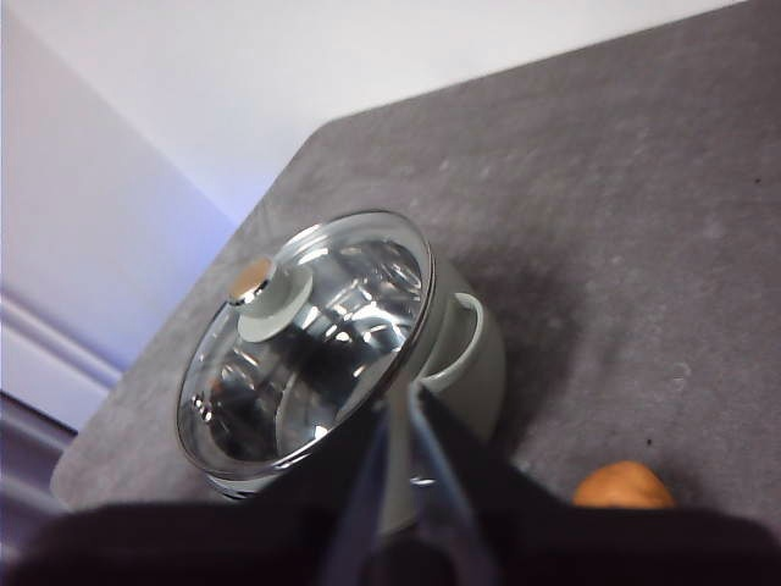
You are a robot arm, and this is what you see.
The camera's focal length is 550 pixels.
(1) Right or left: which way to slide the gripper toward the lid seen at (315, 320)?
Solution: left
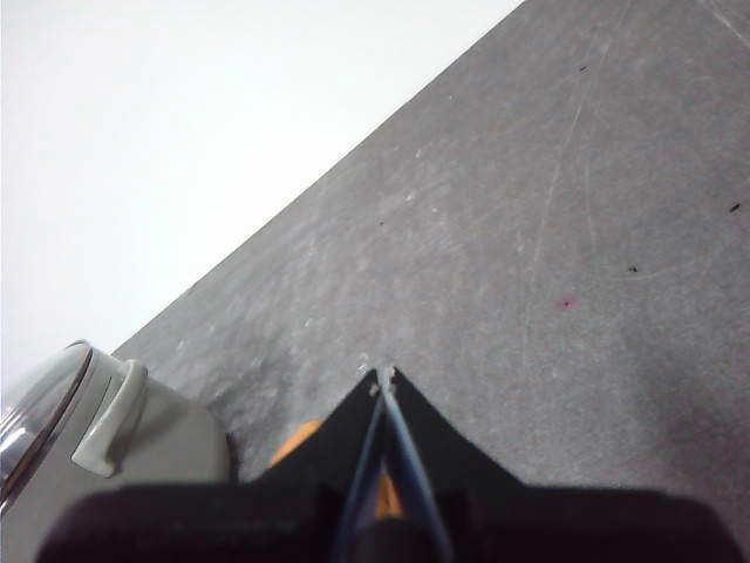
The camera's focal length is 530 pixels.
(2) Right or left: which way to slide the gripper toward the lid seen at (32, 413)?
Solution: left
